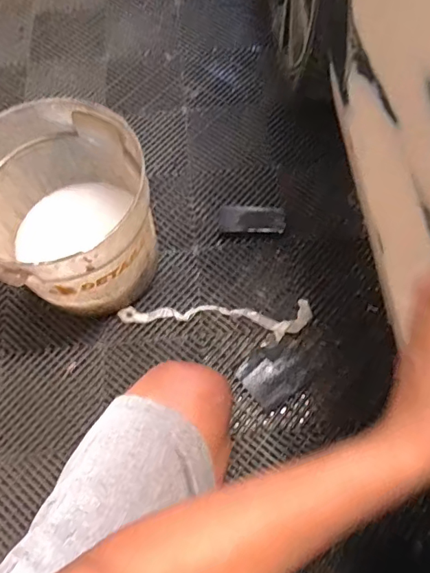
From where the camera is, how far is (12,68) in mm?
1306

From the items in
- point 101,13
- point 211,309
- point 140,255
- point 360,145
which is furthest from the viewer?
point 101,13

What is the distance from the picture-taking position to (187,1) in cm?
136.0

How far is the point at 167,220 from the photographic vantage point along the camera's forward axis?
1094 mm

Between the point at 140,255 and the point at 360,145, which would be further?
the point at 140,255

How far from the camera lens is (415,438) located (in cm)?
32.2

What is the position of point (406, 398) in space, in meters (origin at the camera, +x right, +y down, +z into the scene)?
(0.138, 0.081, 0.339)

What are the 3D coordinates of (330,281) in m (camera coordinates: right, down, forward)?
(0.244, -0.010, 1.005)

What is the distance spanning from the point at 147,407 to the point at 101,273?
31.1 centimetres

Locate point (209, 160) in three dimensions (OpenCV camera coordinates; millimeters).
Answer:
(-10, -296, 1158)

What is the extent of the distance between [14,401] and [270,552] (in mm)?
754

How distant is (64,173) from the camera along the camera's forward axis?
101.3 centimetres

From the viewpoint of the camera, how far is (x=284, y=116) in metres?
1.226

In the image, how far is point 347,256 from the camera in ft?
3.349

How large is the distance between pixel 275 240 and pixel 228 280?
0.139 metres

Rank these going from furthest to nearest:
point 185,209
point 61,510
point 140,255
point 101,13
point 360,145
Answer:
point 101,13 → point 185,209 → point 140,255 → point 360,145 → point 61,510

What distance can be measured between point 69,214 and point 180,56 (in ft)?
1.914

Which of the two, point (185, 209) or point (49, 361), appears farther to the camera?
point (185, 209)

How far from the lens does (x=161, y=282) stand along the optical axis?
1.027m

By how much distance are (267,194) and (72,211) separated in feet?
1.422

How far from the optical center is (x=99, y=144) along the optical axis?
2.932ft

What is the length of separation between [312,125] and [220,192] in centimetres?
29.5

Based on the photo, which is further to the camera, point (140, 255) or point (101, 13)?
point (101, 13)
